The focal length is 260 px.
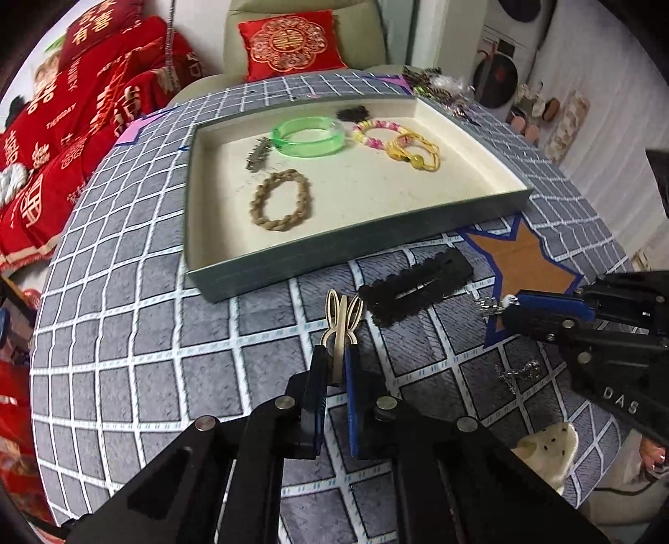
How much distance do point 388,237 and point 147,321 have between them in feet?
0.559

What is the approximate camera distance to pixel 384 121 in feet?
0.867

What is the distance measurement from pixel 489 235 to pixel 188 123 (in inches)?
16.87

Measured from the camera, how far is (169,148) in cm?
25.2

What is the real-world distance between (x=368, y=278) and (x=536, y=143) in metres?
2.464

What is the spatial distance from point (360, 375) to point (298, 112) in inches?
11.29

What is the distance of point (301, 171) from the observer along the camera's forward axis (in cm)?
21.0

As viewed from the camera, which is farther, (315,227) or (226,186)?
(226,186)

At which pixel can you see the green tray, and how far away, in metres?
(292,267), 0.148 metres

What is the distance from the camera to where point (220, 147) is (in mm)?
237

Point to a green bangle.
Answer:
(308, 136)

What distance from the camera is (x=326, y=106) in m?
0.253

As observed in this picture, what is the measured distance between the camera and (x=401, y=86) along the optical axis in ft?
1.297

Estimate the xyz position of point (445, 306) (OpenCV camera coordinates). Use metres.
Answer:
(0.069, 0.013, 0.154)

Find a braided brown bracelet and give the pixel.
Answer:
[282, 200]

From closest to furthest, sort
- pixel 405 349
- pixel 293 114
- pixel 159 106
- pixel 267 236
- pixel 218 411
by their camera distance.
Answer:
pixel 218 411 < pixel 405 349 < pixel 267 236 < pixel 293 114 < pixel 159 106

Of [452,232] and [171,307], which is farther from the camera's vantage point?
[452,232]

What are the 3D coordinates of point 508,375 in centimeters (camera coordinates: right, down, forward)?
(10.9, 5.6, 13.1)

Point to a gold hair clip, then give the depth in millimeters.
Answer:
(340, 319), 141 millimeters

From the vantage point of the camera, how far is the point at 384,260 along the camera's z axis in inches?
6.55

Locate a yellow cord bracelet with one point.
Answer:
(416, 152)

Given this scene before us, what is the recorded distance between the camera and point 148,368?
0.402 feet

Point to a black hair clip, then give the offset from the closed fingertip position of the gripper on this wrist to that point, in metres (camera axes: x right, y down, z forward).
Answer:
[416,286], offset (0.048, -0.035, 0.022)
